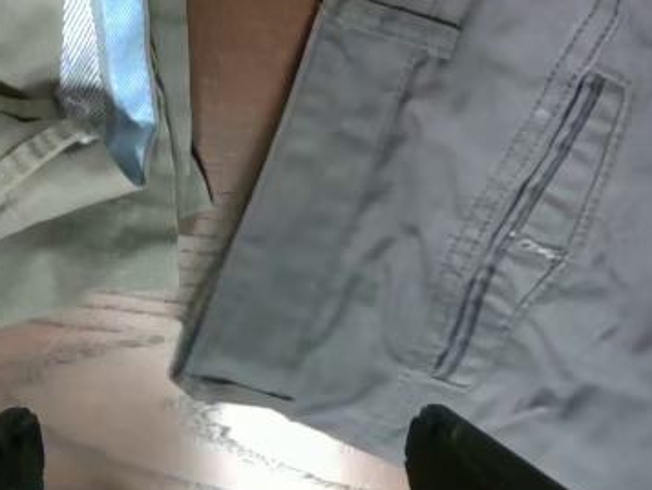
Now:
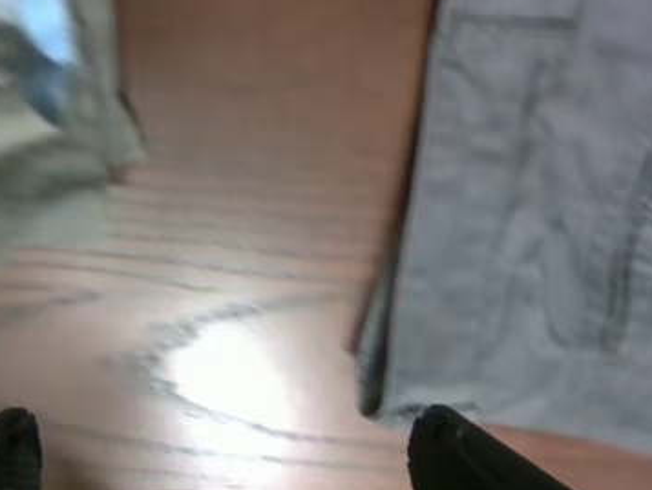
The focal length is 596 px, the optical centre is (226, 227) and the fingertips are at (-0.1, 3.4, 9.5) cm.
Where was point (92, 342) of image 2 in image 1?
[154, 384]
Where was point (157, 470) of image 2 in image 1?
out of view
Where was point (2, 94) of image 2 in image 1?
[90, 152]
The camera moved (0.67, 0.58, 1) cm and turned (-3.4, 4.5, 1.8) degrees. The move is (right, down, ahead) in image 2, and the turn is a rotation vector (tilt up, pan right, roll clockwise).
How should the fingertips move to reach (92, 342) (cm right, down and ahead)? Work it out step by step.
Same point in image 1: (154, 384)
Lens distortion: small
Corrected for the turn = (154, 384) rotated by (3.4, -4.5, -1.8) degrees = (112, 351)
Parallax in x = 112 - 92 = 20 px
Pixels from centre = 112 - 226 = -114 px
Depth = (focal length × move right - pixels from centre × move ahead) / parallax = (596 × 0.67 - (-114) × 1) / 20 = (399.32 - (-114)) / 20 = 513.32 / 20 = 25.7 cm
Right of the camera = (x - centre x) × depth / focal length = (92 - 226) × 25.7 / 596 = -5.8 cm
Down from the camera = (y - centre y) × depth / focal length = (342 - 227) × 25.7 / 596 = 5.0 cm
From the fingertips = (right, down, depth) - fingertips = (-5.8, 5.0, 25.7) - (-0.1, 3.4, 9.5) = (-5.7, 1.6, 16.2) cm
If I closed now, would that point be between the fingertips? no
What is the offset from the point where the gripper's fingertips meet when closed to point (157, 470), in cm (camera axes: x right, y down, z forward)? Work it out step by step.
Same point in image 1: out of view, so can't triangulate
Estimated depth ≈ 26.9 cm
Right of the camera = (x - centre x) × depth / focal length = (157 - 226) × 26.9 / 596 = -3.1 cm
Down from the camera = (y - centre y) × depth / focal length = (470 - 227) × 26.9 / 596 = 11.0 cm
From the fingertips = (right, down, depth) - fingertips = (-3.1, 11.0, 26.9) - (-0.1, 3.4, 9.5) = (-3.0, 7.6, 17.4) cm
If I closed now, would that point be between the fingertips? no
